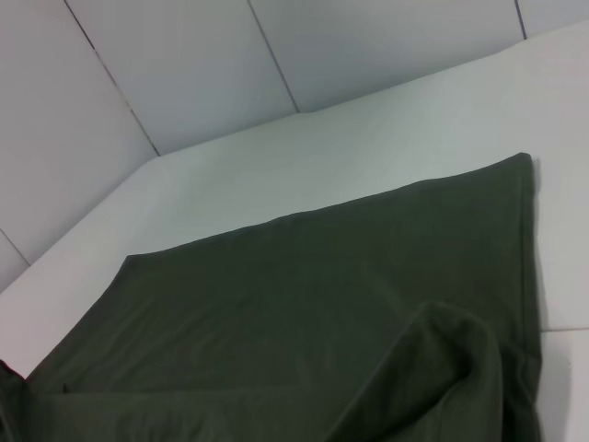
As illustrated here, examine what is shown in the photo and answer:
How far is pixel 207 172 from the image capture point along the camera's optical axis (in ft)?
3.187

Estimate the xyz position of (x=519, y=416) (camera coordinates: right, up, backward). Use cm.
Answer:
(11.7, -10.3, -30.0)

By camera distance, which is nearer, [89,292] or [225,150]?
[89,292]

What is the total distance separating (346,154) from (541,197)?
324mm

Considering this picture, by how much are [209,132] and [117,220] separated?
0.927ft

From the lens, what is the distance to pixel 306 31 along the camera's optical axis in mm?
931

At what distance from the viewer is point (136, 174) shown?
3.900 feet

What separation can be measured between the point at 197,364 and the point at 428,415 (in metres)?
0.238

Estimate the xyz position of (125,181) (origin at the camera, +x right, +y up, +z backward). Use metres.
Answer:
(-0.365, 0.085, -1.172)

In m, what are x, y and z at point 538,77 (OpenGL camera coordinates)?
(0.295, 0.179, -0.695)

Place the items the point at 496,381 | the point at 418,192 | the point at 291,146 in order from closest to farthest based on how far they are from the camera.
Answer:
the point at 496,381
the point at 418,192
the point at 291,146

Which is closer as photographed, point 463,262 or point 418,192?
point 463,262

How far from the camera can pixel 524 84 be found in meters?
0.699

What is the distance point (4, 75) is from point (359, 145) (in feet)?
2.112

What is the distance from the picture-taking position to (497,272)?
421 mm

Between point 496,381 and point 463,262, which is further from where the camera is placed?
point 463,262

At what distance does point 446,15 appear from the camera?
838 mm

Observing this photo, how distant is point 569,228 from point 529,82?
330mm

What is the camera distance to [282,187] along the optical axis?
762 mm

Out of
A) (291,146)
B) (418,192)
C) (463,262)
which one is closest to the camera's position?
(463,262)

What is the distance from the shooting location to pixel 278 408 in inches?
15.58

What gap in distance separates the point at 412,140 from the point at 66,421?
0.493m

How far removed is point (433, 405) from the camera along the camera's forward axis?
321 mm
